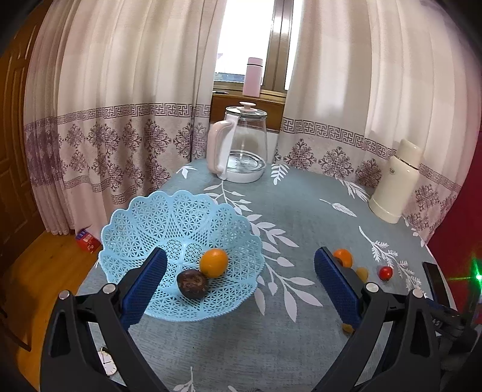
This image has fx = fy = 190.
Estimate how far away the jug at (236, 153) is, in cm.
50.3
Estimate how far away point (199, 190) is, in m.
0.427
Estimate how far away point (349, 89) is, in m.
0.496
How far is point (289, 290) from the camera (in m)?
0.239
